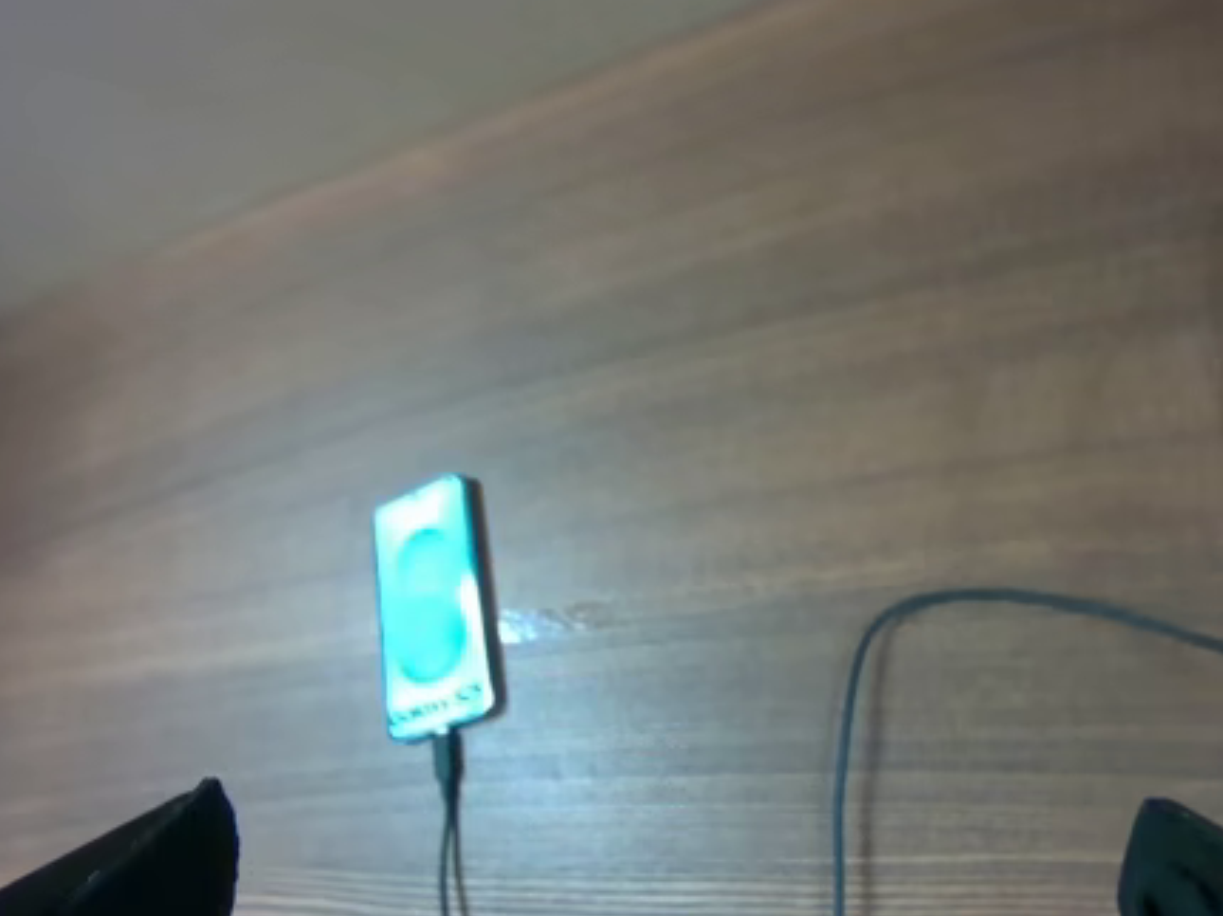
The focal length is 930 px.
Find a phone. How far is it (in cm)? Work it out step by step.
Position in the image: (439, 618)
Opposite edges: (423, 486), (447, 730)
Apparent size = √((447 − 423)² + (730 − 486)²) = 245 px
Real size ≈ 14.7 cm
Depth = focal length × real size ÷ apparent size = 930 × 14.7 ÷ 245 = 55.8 cm
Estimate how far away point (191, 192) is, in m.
0.723
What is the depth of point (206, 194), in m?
0.726
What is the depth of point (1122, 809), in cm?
35.9
